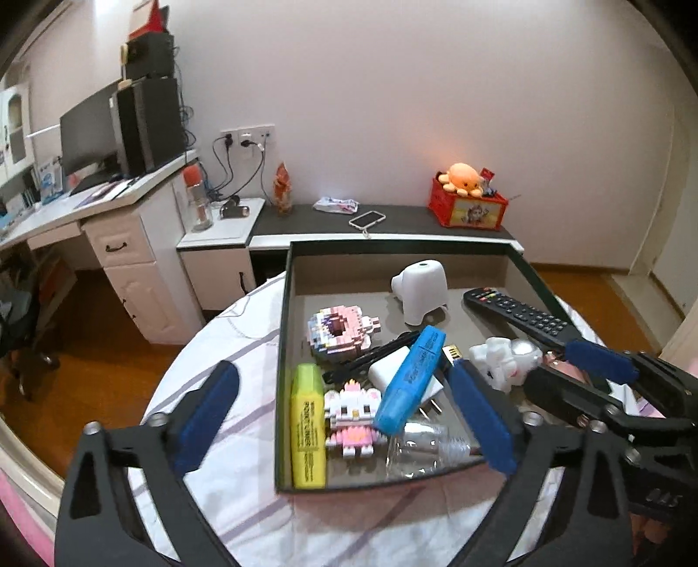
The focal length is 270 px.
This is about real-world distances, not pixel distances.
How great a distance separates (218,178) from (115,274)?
0.638m

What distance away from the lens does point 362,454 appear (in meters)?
0.154

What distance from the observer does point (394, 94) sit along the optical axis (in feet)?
2.967

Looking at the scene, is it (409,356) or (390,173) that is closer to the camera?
(409,356)

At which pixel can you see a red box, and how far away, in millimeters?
[469, 207], 1040 millimeters

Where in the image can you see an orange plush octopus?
[463,177]

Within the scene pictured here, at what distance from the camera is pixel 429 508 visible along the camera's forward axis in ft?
0.441

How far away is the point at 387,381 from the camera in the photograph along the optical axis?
0.192 m

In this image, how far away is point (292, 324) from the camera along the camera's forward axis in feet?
0.785

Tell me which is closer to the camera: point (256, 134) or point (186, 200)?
point (186, 200)

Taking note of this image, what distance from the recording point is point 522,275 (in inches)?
10.92

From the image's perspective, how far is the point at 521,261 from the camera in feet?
0.911

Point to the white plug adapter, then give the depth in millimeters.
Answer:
(391, 369), 200 millimeters

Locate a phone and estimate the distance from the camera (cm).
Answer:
[369,218], 110.4 cm

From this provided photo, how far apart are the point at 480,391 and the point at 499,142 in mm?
1412

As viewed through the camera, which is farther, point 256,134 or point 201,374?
point 256,134

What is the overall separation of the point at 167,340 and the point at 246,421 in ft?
3.669

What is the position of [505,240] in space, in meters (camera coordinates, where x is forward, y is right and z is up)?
(1.045, 0.740, 0.208)

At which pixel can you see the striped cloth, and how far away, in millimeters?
(227, 349), 237 millimeters

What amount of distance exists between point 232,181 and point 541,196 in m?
1.700

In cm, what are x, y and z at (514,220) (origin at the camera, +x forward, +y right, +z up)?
(132.6, 101.8, 39.1)

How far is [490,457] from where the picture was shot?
6.9 cm

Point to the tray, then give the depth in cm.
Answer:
[282, 349], 18.4 cm
